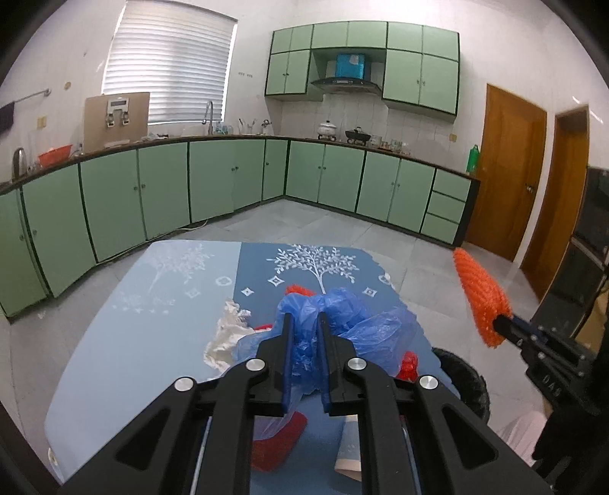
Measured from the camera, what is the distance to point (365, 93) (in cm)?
223.6

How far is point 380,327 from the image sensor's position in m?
0.12

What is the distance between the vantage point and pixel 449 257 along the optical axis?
1866 millimetres

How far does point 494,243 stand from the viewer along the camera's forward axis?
2.12 m

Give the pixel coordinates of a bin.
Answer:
[464, 381]

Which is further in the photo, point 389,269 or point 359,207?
point 359,207

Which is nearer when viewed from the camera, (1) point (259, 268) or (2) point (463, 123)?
(1) point (259, 268)

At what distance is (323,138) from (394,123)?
34.39 inches

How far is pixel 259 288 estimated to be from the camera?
1.410ft

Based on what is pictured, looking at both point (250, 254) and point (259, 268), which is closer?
point (259, 268)

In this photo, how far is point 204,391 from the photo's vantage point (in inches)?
2.51

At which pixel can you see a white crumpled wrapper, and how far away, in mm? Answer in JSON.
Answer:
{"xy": [227, 339], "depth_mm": 239}

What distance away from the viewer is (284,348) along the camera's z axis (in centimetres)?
8.4

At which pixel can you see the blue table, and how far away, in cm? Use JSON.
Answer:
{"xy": [126, 343], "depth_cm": 26.2}

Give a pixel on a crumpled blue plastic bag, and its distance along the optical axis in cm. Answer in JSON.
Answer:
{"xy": [365, 328], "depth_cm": 11.7}

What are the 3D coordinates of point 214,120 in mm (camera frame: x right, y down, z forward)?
(-970, -1488, 2037)

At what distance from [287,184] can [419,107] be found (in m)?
1.77

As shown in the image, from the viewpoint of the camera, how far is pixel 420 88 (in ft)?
5.28

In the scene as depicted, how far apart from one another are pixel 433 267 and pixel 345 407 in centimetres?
188.2

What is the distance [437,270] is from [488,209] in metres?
1.34

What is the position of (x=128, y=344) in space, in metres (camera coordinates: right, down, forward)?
(-0.269, 0.130, 0.261)
